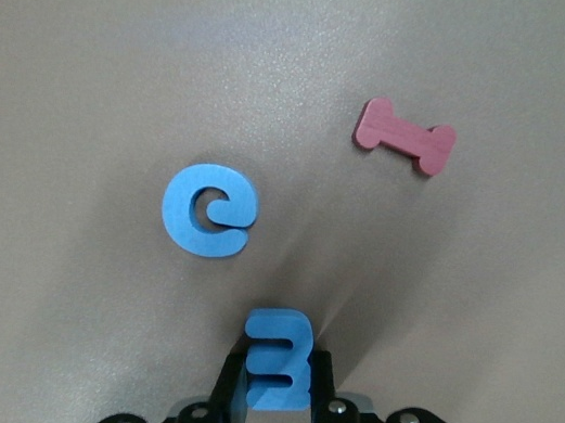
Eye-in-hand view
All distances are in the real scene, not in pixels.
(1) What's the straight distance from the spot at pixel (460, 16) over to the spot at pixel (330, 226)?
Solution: Measured point to point, the spot at pixel (460, 16) and the spot at pixel (330, 226) are 8.4 centimetres apart.
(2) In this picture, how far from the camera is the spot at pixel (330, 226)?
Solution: From the lens, the spot at pixel (330, 226) is about 14.9 centimetres away.
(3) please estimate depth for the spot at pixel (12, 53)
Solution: The distance from the camera to the spot at pixel (12, 53) comes out to 14.3 centimetres.
